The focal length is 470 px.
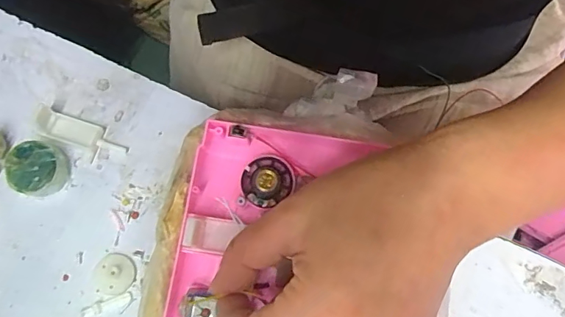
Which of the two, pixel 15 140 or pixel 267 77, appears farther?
pixel 267 77

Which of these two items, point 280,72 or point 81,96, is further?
point 280,72

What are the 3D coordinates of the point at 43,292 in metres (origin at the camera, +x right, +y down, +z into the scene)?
(-0.142, 0.080, 0.279)

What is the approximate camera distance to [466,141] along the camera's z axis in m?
0.195

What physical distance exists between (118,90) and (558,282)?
30.3cm

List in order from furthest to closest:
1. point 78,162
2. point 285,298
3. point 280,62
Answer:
point 280,62 → point 78,162 → point 285,298

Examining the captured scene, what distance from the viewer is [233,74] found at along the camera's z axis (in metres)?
0.392

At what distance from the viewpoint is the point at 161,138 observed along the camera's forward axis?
12.02 inches

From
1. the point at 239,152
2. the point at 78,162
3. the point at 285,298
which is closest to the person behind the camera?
the point at 285,298

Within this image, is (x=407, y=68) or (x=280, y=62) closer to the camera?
(x=407, y=68)

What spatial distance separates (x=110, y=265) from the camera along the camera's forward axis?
28.0 cm

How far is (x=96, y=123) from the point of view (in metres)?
0.307

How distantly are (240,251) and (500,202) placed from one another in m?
0.112

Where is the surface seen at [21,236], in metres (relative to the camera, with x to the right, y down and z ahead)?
(-0.161, 0.048, 0.289)

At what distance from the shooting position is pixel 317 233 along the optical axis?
184 millimetres

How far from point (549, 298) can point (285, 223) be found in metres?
0.189

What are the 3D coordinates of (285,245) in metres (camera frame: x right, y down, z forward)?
(0.001, 0.037, 0.198)

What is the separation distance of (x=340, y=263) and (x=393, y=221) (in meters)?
0.026

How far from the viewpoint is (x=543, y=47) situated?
0.396 metres

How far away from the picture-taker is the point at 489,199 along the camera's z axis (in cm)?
19.5

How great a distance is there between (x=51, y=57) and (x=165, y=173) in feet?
0.379

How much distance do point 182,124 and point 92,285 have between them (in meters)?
0.113

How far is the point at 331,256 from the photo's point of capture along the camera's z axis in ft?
0.565
